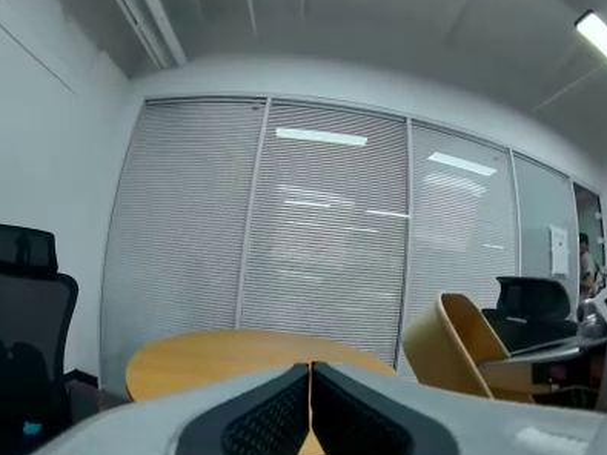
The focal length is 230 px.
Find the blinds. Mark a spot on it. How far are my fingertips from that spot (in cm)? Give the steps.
Where the fingertips would meet: pixel (333, 357), depth: about 11.0 cm
Blinds: pixel (320, 245), depth: about 152.1 cm
Ahead = object depth - fingertip depth = 152.1 - 11.0 = 141.1 cm
Right of the fingertips: about 1.1 cm
Down from the fingertips: about -9.4 cm
Straight-line distance = sqrt(ahead^2 + right^2 + down^2) = sqrt(141.1^2 + 1.1^2 + (-9.4)^2) = 141.4 cm
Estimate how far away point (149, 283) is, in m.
1.396
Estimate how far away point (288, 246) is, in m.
1.501
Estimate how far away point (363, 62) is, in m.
1.686
